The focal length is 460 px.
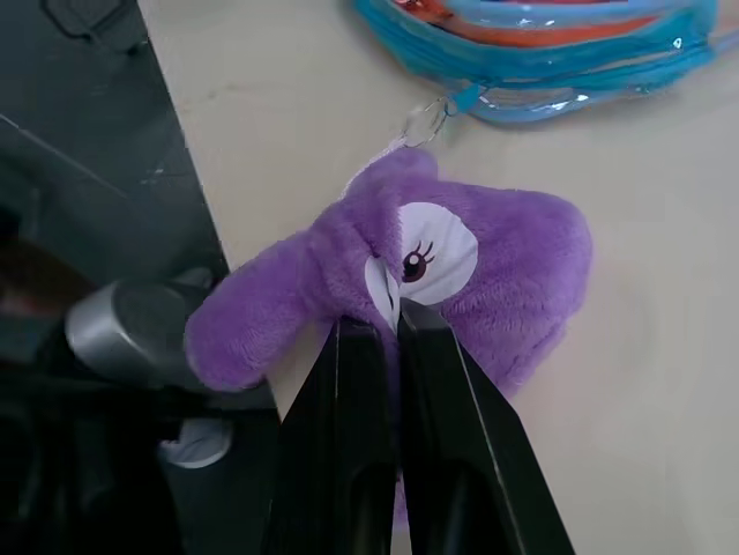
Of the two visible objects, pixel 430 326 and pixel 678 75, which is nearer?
pixel 430 326

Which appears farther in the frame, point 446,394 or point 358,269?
point 358,269

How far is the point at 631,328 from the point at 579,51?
0.303 feet

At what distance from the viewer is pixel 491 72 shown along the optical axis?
16.2cm

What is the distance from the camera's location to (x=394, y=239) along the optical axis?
93 millimetres

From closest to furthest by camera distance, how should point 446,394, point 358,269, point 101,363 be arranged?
point 446,394 < point 358,269 < point 101,363

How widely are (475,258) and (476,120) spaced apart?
8.3 centimetres

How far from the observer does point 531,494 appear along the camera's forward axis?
2.21 inches

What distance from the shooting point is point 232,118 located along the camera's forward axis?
8.42 inches

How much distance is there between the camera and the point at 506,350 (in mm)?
102

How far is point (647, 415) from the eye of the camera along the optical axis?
0.112 m

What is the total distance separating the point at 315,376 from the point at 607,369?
0.085 meters

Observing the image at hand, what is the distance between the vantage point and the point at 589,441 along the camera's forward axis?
11.2 centimetres

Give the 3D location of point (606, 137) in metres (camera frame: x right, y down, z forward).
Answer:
(0.082, -0.046, 0.151)

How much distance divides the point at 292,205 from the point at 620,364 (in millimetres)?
123

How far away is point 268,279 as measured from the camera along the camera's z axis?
0.106 metres

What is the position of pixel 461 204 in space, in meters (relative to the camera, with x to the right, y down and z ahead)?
(0.024, -0.017, 0.110)
